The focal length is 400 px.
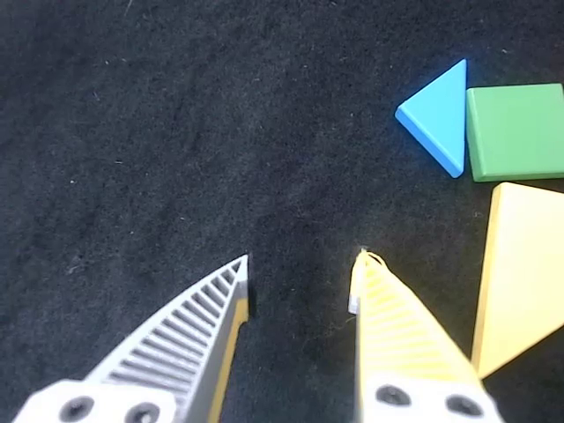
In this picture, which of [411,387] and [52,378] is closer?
[411,387]

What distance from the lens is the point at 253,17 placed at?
6.78 inches

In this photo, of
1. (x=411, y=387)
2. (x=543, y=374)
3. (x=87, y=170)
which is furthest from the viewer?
(x=87, y=170)

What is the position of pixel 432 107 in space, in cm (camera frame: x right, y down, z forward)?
(5.9, -3.7, 15.0)

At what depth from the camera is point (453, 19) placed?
0.546ft

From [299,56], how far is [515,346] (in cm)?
13.2

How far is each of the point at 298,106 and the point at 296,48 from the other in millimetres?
26

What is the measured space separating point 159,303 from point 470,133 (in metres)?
0.13

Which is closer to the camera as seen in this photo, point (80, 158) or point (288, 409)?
point (288, 409)

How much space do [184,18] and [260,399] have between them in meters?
0.16

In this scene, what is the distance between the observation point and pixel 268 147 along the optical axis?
158mm

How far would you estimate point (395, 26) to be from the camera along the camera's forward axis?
167mm

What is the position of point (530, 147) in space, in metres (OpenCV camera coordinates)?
(0.092, -0.021, 0.142)

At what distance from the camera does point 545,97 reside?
0.479 ft

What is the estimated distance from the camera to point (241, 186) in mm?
155

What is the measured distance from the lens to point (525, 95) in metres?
0.15

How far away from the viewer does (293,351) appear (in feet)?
0.46

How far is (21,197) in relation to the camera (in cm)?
16.2

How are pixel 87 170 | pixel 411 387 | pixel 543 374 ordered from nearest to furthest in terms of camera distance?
pixel 411 387 < pixel 543 374 < pixel 87 170

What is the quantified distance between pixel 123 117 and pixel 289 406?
0.13 metres

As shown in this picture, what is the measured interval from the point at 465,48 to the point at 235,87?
9.4 cm

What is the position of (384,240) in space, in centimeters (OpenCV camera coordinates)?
(4.1, 1.2, 14.6)
